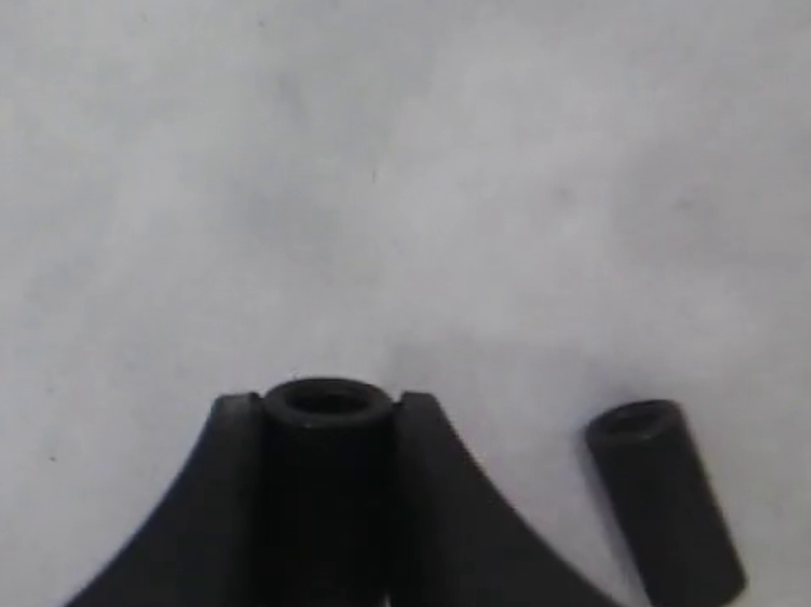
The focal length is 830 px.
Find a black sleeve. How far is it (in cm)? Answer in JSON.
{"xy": [327, 507], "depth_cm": 10.0}
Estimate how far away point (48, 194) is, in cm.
14.7
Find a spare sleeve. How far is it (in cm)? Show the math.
Pixel: (663, 504)
Opposite edges: (618, 527), (714, 490)
Span in pixels = sqrt((714 - 618)^2 + (527 - 490)^2) = 103 px
True span ≈ 1.6 cm
Depth = focal length * true span / span in pixels = 830 * 1.6 / 103 = 12.9 cm
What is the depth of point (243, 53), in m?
0.14
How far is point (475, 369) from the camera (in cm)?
14.4
